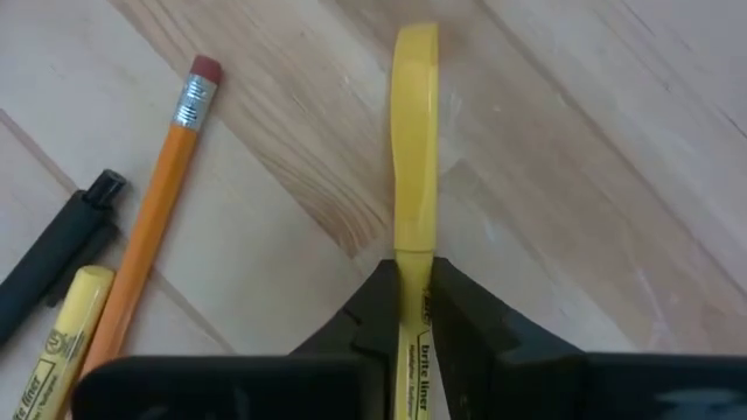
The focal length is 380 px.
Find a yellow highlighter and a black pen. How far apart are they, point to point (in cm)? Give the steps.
Yellow highlighter: pixel (416, 139), depth ≈ 9.2 cm
Black pen: pixel (53, 263), depth ≈ 9.3 cm
Offset in the image plane ≈ 9.5 cm
Depth offset = 9.3 - 9.2 = 0.1 cm
Distance = √(offset in the image plane² + depth offset²) = √(9.5² + 0.1²) = 9.5 cm
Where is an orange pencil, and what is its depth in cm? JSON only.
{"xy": [158, 210], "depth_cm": 9.4}
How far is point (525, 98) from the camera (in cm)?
9.7
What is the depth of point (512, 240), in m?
0.10
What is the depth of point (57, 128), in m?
0.09
